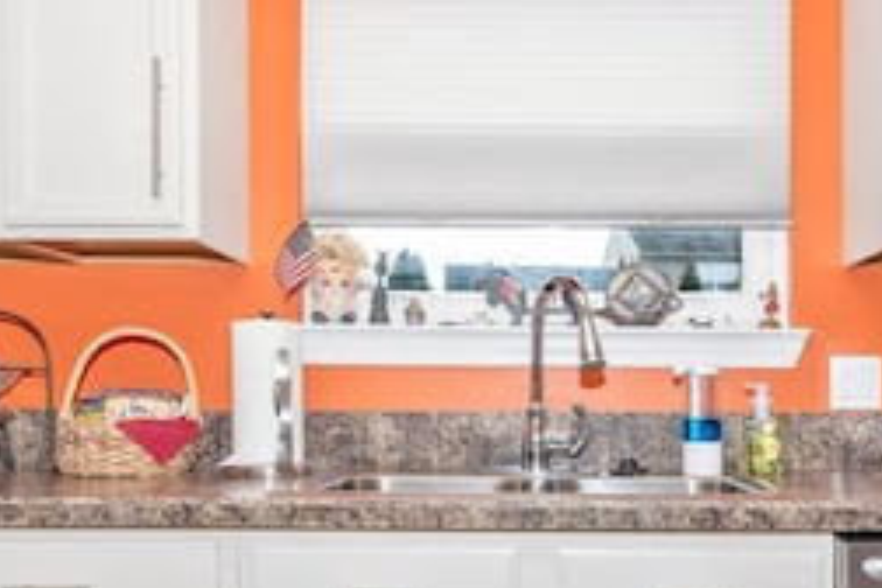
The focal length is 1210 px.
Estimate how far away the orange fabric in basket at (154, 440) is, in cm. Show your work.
Opposite edges: (118, 429), (201, 425)
Physical size ≈ 16.0 cm
Size in the image = sqrt((201 - 118)^2 + (429 - 425)^2) = 83 px
Depth = focal length * physical size / size in the image = 1210 * 16.0 / 83 = 233.3 cm
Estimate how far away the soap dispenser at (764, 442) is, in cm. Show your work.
Opposite edges: (759, 384), (762, 486)
Physical size ≈ 20.6 cm
Size in the image = sqrt((762 - 759)^2 + (486 - 384)^2) = 102 px
Depth = focal length * physical size / size in the image = 1210 * 20.6 / 102 = 244.4 cm
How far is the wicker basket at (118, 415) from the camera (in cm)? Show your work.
Opposite edges: (129, 325), (129, 479)
Physical size ≈ 29.7 cm
Size in the image = 479 - 325 = 154 px
Depth = focal length * physical size / size in the image = 1210 * 29.7 / 154 = 233.4 cm
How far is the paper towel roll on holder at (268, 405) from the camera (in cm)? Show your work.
Opposite edges: (271, 317), (262, 475)
Physical size ≈ 31.4 cm
Size in the image = sqrt((271 - 262)^2 + (475 - 317)^2) = 158 px
Depth = focal length * physical size / size in the image = 1210 * 31.4 / 158 = 240.5 cm
